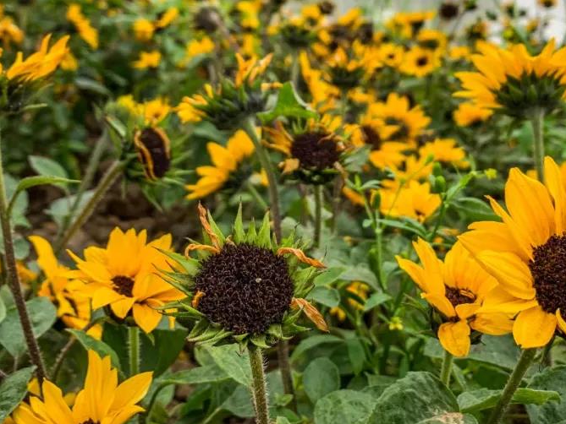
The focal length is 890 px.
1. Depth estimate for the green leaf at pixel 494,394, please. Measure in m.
0.445
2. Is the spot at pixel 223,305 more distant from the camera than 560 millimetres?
no
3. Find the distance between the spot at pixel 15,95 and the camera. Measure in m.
0.555
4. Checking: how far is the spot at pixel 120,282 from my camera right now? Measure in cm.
53.1
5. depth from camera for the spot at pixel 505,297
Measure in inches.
16.0
